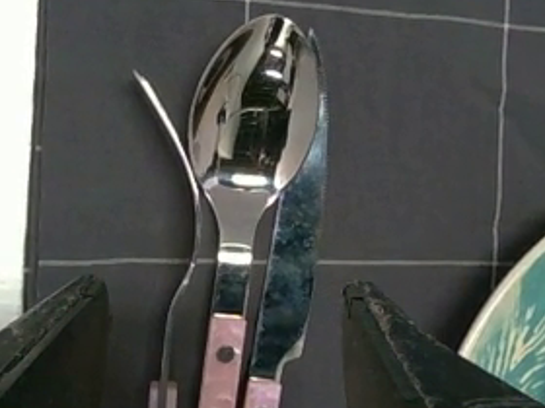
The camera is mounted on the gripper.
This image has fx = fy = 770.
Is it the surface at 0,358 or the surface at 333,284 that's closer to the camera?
The surface at 0,358
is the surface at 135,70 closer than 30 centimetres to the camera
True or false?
True
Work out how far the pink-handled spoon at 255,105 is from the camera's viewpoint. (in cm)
Approx. 22.9 centimetres
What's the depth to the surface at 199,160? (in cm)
Approx. 23.8 centimetres
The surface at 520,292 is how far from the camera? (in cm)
Approx. 26.1 centimetres
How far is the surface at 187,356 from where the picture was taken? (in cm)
Approx. 24.9 centimetres
